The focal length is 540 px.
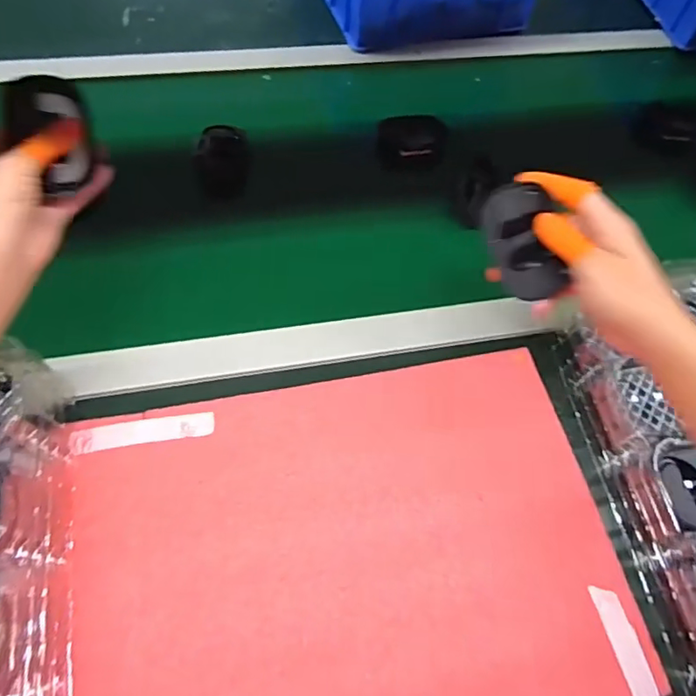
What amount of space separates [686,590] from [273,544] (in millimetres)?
302

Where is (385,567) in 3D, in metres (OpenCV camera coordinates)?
(0.028, 0.163, 0.433)

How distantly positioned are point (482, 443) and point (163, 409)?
275 mm

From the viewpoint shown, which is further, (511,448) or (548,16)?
(548,16)

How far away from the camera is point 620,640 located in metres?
0.42

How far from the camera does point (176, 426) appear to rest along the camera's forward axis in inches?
18.24

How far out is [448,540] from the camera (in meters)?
0.45

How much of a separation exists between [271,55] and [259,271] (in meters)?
0.31

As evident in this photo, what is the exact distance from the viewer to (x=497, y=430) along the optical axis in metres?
0.49

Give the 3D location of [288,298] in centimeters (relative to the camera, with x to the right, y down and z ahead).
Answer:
(-7.4, -6.4, 66.7)

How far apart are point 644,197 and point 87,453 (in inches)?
29.77

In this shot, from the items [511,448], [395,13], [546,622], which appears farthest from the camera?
[395,13]

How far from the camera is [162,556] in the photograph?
0.43 metres

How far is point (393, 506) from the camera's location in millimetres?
453

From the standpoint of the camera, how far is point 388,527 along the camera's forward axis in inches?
17.57

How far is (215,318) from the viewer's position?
2.060ft

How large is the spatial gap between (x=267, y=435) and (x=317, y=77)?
0.49 m

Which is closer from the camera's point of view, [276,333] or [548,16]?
[276,333]

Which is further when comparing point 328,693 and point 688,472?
point 688,472

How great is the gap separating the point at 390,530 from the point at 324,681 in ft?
0.35

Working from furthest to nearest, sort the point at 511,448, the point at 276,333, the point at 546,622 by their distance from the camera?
the point at 276,333, the point at 511,448, the point at 546,622

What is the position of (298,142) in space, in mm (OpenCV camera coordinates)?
(-62, -258, 644)

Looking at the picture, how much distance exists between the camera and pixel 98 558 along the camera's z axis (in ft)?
1.38
